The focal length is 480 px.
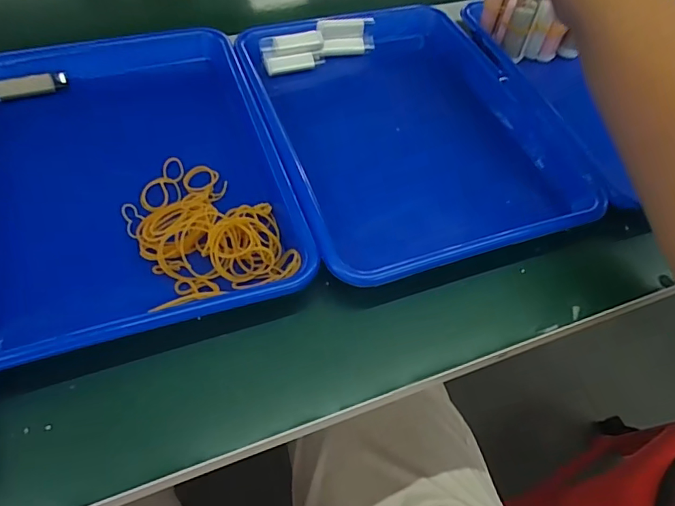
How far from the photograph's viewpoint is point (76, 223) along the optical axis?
39.5 cm

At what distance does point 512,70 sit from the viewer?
1.607 feet

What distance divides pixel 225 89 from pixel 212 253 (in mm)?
215

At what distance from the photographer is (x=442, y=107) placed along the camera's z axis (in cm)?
48.1

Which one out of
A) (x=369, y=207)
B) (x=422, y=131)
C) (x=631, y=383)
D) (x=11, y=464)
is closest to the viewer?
(x=11, y=464)

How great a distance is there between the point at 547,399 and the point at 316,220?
1.008 metres

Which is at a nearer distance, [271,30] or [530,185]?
[530,185]

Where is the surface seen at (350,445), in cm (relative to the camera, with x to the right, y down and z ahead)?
(1.3, 19.5, 48.6)

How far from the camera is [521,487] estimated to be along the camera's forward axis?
1.112 meters

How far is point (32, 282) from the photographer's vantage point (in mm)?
350

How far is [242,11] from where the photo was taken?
1839 mm

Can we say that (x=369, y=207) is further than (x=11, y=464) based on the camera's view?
Yes

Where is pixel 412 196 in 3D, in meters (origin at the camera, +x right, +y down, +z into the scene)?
(0.068, -0.051, 0.433)

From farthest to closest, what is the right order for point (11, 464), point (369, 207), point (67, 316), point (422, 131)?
point (422, 131), point (369, 207), point (67, 316), point (11, 464)

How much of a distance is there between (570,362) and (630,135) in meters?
0.941

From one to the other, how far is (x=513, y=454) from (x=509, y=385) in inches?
6.18

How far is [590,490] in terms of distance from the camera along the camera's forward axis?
31.73 inches

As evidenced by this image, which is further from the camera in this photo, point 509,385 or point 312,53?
point 509,385

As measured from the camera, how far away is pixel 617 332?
1.102 m

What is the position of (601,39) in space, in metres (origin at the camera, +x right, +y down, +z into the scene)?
(0.186, -0.150, 0.338)

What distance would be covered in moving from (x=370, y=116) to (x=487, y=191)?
140 mm

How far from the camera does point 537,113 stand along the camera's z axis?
455 mm

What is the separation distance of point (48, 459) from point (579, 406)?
44.99 inches
